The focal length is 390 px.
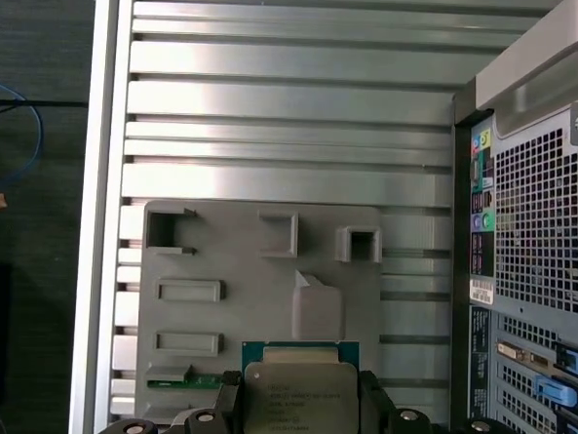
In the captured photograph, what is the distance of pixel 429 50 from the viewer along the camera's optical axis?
37.4 centimetres

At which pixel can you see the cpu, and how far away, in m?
(298,402), 0.137 m

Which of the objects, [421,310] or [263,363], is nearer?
[263,363]

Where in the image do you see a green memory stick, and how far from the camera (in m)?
[184,381], 0.322 m

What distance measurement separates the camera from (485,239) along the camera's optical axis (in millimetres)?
318

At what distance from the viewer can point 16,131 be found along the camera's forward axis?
1.218 m

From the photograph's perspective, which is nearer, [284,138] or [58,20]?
[284,138]

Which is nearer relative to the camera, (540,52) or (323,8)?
(540,52)

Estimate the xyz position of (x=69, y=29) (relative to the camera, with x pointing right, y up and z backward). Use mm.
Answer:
(-712, 607, -1241)

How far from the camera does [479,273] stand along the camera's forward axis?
12.81 inches

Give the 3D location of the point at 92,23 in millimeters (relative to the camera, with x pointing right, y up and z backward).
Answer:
(-638, 625, -1241)

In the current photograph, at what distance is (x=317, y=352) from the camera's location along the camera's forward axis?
0.147m

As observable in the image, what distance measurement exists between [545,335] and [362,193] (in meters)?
0.181

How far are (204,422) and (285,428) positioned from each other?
47 mm

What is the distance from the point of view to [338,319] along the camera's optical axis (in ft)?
0.689

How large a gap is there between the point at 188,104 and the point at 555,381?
1.158 ft

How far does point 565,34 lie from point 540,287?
0.152m

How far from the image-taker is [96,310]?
0.355 metres

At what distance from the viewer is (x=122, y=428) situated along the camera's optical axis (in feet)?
0.314
